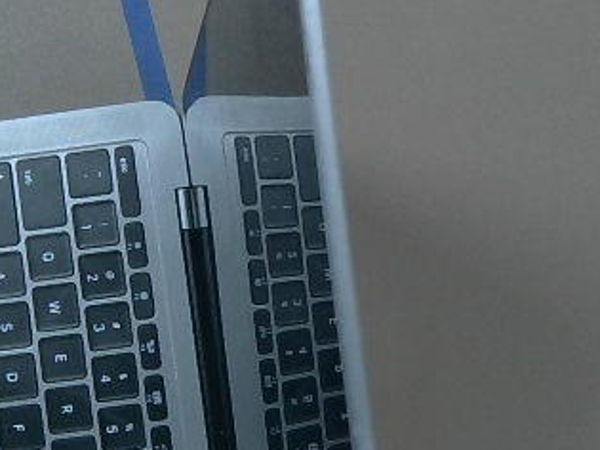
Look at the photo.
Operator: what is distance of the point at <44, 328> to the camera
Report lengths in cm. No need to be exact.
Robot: 33 centimeters
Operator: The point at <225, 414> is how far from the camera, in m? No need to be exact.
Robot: 0.33 meters
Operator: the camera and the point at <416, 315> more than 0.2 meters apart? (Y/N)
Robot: Y
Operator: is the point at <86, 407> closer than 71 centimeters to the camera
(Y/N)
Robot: Y
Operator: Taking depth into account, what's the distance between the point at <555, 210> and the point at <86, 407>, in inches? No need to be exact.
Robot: 8 inches
